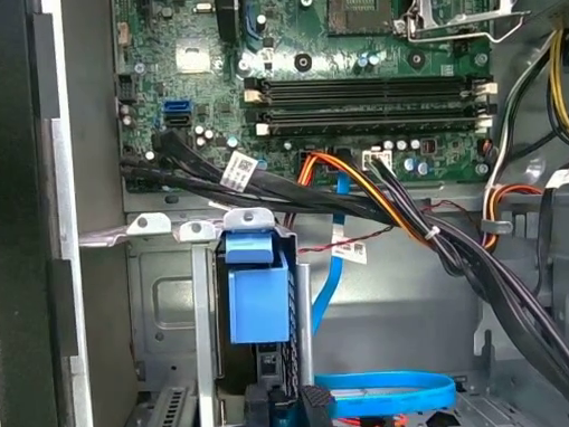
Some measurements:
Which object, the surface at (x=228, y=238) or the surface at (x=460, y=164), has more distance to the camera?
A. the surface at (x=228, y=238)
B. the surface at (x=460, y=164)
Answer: B
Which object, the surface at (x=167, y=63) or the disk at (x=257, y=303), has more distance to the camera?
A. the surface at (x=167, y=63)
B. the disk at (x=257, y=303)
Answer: A
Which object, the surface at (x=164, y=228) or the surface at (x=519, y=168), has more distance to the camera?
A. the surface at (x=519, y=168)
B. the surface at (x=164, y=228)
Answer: A
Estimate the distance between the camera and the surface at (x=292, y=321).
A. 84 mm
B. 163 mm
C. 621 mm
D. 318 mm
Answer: B
